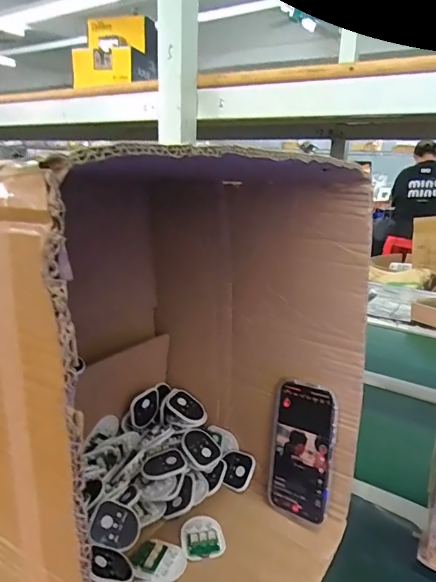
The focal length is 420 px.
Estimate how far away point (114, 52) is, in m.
0.758
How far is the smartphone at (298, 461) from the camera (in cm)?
53.5
